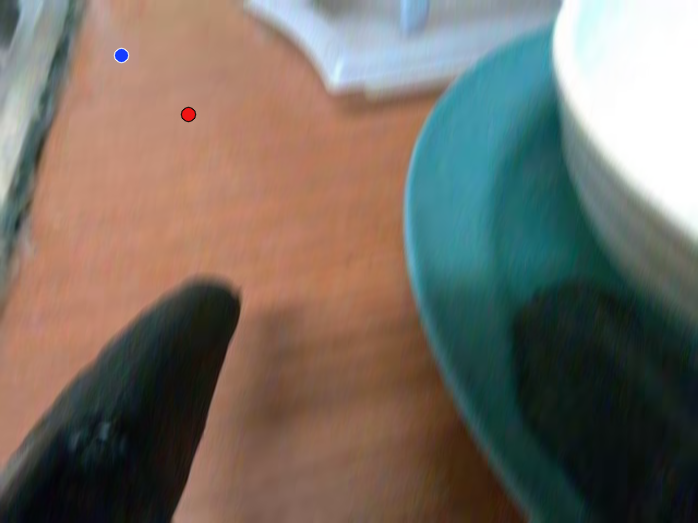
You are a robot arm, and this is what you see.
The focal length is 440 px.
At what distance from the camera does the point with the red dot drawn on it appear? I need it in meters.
0.203

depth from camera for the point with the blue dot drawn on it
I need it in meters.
0.247

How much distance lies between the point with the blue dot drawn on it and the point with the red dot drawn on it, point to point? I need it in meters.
0.086

